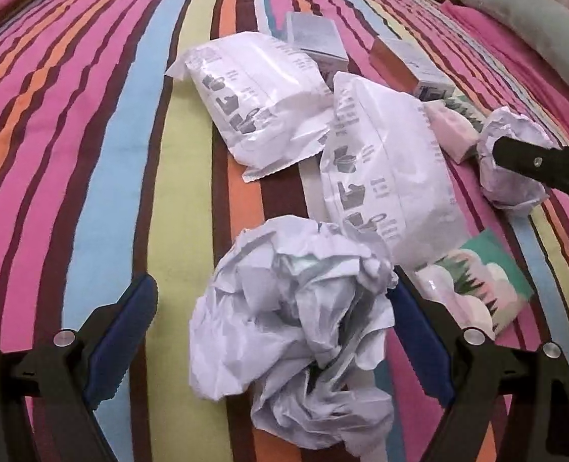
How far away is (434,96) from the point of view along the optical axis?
0.730ft

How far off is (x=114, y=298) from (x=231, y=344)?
0.214ft

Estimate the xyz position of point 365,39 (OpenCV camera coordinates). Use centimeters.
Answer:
(9.5, -21.4, 29.8)

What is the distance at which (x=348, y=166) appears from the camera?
12.6cm

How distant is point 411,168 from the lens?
12.9 cm

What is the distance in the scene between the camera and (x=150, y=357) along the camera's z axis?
106 millimetres

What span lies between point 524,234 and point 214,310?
0.221m

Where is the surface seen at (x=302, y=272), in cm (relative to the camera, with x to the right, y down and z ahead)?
(0.5, 1.1, 7.8)

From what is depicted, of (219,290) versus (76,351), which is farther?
(219,290)

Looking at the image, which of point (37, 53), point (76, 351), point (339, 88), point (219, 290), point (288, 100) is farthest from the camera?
point (37, 53)

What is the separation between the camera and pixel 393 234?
12.3 centimetres

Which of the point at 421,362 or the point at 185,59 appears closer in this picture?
the point at 421,362

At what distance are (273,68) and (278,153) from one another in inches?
2.06

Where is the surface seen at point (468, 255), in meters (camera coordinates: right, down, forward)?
(0.089, 0.014, 0.132)

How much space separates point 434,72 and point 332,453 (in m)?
0.277

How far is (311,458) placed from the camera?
3.81 inches

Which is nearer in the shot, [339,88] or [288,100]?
[339,88]

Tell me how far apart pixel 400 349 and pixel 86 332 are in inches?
4.82

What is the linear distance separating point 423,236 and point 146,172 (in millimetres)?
138

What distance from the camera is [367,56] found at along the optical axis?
0.890 ft

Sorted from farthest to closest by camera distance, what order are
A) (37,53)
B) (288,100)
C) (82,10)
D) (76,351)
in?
(82,10)
(37,53)
(288,100)
(76,351)

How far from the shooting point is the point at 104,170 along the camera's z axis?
14.5 cm

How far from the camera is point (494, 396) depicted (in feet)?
0.168
